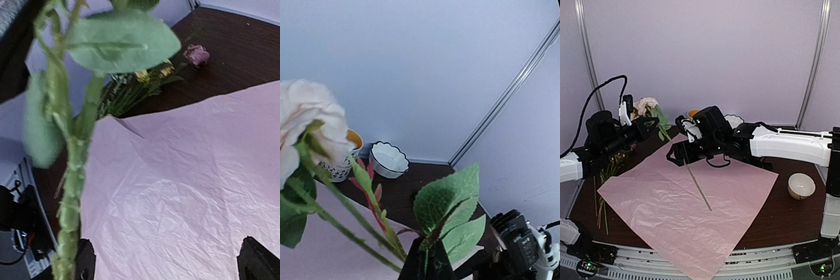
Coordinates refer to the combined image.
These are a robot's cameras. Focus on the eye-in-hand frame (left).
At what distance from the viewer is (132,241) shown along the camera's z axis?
0.299 metres

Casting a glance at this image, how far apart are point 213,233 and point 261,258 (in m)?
0.214

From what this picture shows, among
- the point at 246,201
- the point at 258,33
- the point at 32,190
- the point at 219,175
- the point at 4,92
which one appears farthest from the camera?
the point at 32,190

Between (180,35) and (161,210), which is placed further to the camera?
(180,35)

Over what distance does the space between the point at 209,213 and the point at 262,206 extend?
75 mm

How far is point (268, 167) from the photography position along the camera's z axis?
0.260 m

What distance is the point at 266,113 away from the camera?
0.295 meters

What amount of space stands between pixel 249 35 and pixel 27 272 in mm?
758

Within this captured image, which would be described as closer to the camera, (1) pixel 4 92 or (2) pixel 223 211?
(1) pixel 4 92

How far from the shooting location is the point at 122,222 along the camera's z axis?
0.314m

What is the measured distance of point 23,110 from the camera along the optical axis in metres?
0.509

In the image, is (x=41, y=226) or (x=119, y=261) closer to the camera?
(x=119, y=261)

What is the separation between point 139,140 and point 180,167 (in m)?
0.083

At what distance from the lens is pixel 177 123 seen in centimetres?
36.0

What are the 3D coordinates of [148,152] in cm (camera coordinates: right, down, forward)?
(1.3, 2.0, 33.0)

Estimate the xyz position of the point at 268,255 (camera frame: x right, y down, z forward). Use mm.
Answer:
(51, 47, 64)

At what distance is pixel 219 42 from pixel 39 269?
65.7 cm

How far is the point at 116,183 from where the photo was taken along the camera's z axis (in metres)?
0.335

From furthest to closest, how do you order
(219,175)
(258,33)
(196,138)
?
(258,33) → (196,138) → (219,175)

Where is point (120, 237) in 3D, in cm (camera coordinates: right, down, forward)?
(-3.4, 15.7, 30.9)

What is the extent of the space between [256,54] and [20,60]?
1.415ft

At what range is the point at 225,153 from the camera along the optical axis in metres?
0.302

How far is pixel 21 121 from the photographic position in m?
0.522
